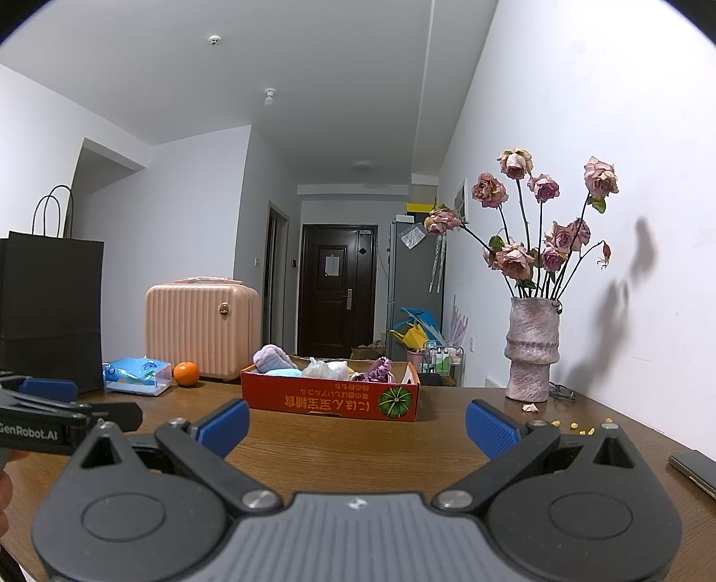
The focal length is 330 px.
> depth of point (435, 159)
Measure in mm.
3329 mm
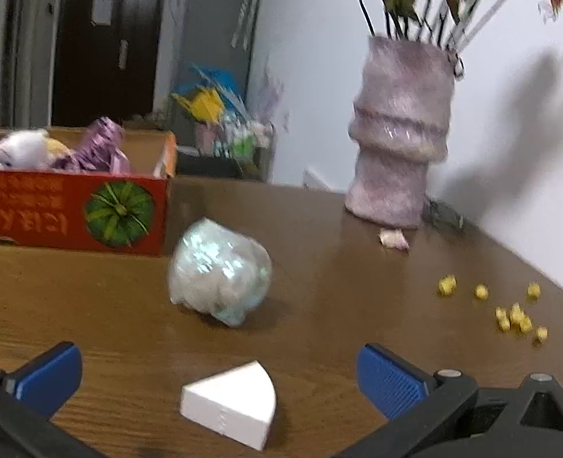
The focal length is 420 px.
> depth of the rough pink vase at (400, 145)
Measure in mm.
501 mm
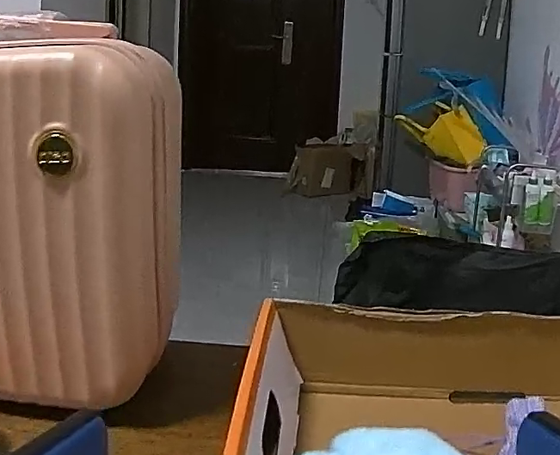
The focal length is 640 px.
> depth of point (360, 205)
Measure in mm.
3495 mm
